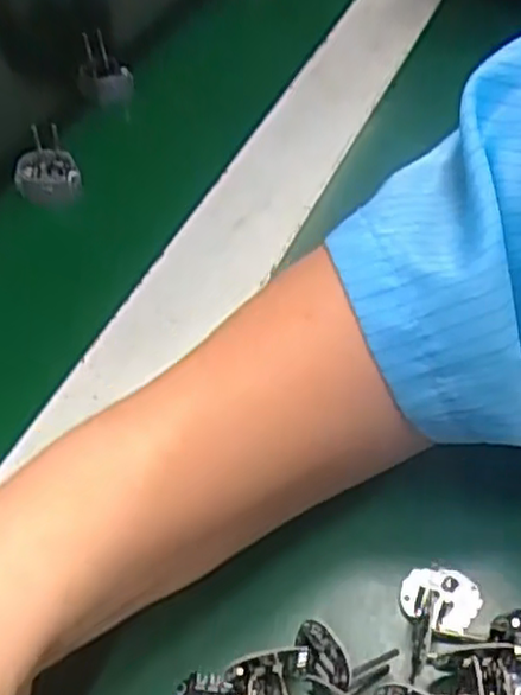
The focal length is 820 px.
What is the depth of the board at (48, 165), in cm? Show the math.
Opposite edges: (51, 123), (51, 206)
Physical span ≈ 4.0 cm
Apparent span = 206 − 123 = 83 px
Depth = focal length × physical span ÷ apparent span = 820 × 4.0 ÷ 83 = 39.5 cm
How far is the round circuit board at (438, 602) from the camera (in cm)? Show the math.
Opposite edges: (398, 602), (482, 602)
Physical span ≈ 2.6 cm
Apparent span = 482 − 398 = 84 px
Depth = focal length × physical span ÷ apparent span = 820 × 2.6 ÷ 84 = 25.4 cm
